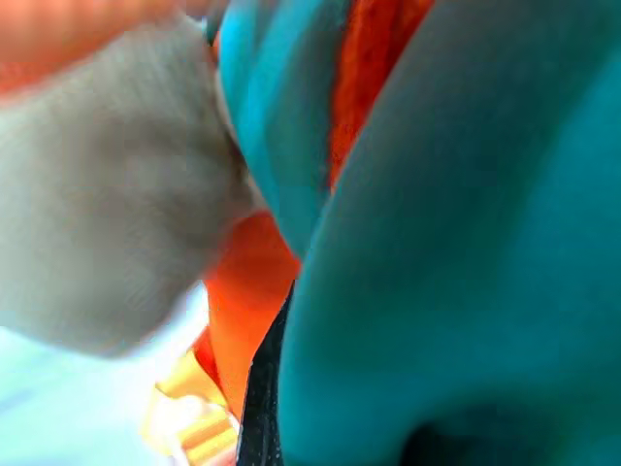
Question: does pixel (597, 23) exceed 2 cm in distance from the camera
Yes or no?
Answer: yes

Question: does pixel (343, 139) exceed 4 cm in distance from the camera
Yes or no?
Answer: yes

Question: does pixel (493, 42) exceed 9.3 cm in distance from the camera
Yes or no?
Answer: no

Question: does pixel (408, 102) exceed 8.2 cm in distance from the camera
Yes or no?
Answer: no

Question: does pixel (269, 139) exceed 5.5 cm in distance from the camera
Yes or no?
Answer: yes

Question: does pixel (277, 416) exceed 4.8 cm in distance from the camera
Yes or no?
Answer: yes

